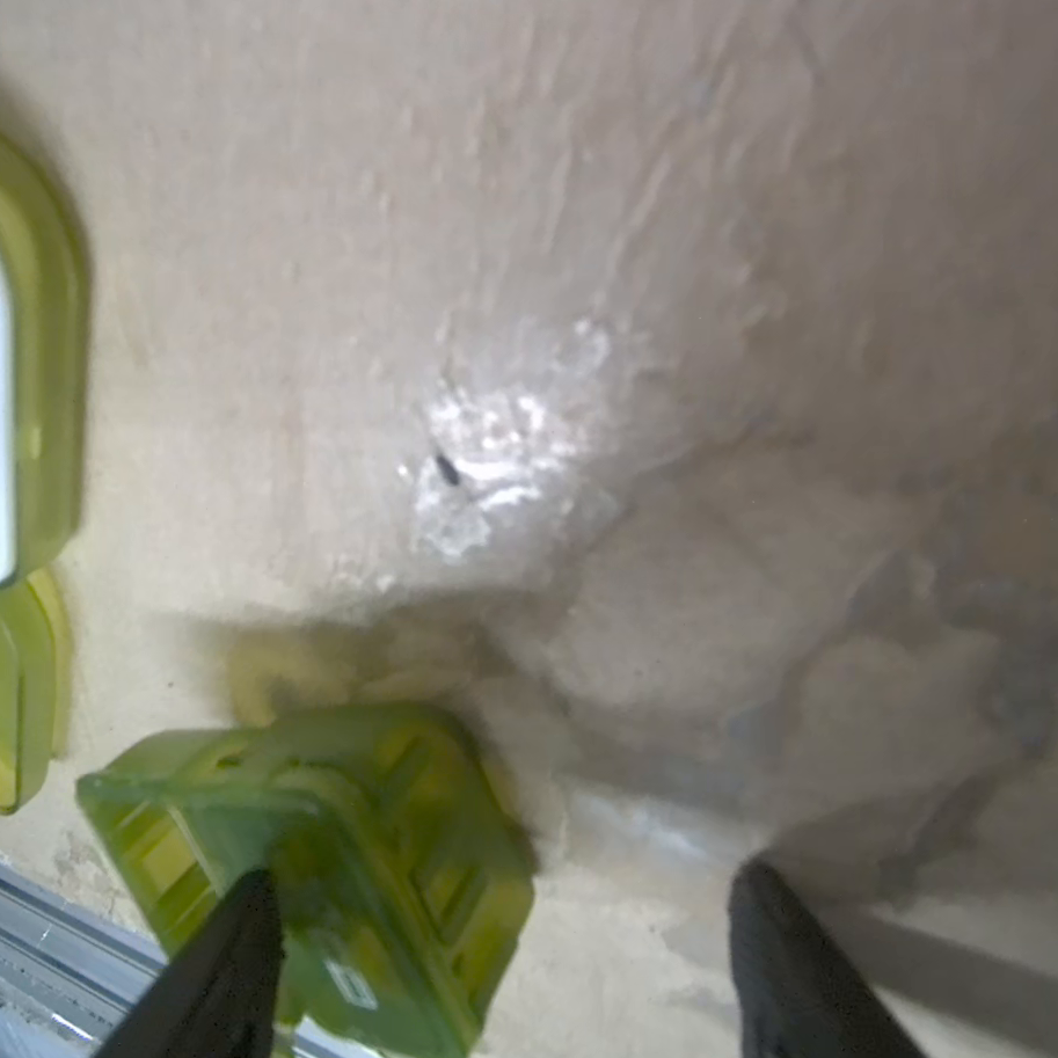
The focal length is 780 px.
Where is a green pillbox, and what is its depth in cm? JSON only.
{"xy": [362, 866], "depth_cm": 9.3}
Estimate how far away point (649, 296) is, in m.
0.072
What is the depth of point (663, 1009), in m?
0.114
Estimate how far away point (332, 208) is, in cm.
8.3
